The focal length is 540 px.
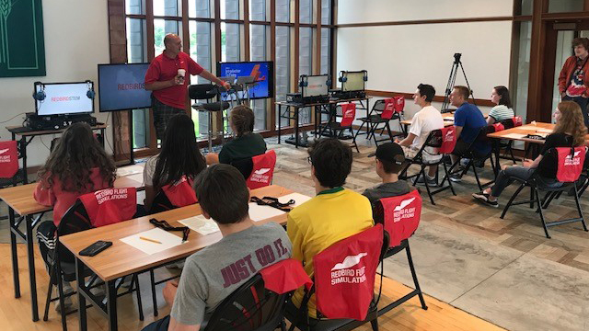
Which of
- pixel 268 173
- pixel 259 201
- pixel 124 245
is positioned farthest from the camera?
pixel 268 173

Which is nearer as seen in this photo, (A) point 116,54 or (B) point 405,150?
(B) point 405,150

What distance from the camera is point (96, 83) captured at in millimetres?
7316

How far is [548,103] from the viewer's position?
329 inches

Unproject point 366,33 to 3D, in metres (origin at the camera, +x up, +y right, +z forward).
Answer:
(2.58, 1.41, 10.54)

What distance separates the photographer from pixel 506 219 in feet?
17.6

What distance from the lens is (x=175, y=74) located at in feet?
20.8

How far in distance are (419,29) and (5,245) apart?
24.9 feet

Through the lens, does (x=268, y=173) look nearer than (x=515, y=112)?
Yes

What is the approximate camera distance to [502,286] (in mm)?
3861

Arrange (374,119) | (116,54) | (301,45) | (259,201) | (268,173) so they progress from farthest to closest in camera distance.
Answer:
(301,45) > (374,119) > (116,54) > (268,173) > (259,201)

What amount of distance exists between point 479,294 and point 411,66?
6804 mm

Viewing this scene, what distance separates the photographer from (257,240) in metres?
1.97

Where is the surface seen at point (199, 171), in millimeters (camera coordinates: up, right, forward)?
(-36, -571, 3236)

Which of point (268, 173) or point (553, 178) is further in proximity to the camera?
point (553, 178)

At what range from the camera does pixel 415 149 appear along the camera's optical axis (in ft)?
19.6

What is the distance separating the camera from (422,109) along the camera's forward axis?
5977 millimetres

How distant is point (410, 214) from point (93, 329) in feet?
6.46

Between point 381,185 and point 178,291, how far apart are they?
160 centimetres

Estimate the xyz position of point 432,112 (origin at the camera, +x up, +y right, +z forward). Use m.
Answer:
(0.58, 1.51, 5.94)

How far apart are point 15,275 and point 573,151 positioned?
4.51 meters

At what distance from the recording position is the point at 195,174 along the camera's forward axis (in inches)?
127

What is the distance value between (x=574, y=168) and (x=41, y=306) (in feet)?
14.5
